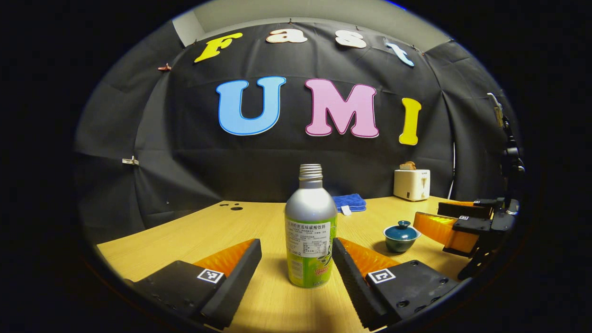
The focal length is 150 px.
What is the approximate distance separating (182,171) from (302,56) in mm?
803

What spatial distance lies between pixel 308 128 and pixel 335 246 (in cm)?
50.3

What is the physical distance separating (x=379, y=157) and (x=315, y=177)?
0.592 meters

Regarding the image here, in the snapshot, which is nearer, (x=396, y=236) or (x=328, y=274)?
(x=328, y=274)

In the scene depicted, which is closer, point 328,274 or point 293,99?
point 328,274

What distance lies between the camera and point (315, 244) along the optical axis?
0.129 meters

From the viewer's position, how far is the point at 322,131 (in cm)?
56.3

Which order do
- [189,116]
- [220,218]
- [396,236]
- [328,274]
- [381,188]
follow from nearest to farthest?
[328,274], [396,236], [220,218], [189,116], [381,188]

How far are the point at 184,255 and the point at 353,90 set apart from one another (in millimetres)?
798

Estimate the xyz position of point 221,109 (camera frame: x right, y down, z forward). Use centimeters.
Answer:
(-30.5, -26.8, 53.2)

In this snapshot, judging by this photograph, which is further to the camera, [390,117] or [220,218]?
[390,117]

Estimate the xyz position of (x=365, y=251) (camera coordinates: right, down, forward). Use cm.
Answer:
(5.9, 8.1, 9.9)

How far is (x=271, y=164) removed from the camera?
0.597 m

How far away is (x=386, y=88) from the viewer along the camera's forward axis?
526 millimetres

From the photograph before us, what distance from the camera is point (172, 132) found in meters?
0.534

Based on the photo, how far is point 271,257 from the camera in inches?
8.80

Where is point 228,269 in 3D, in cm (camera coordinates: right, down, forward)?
(-4.8, 8.3, 7.6)

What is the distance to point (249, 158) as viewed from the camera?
1.925 feet

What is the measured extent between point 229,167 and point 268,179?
0.576 ft

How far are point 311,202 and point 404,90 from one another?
31.90 inches

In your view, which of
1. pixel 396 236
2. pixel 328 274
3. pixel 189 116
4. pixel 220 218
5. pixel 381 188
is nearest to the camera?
pixel 328 274

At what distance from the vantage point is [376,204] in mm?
547

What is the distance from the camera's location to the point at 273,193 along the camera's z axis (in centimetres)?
63.1
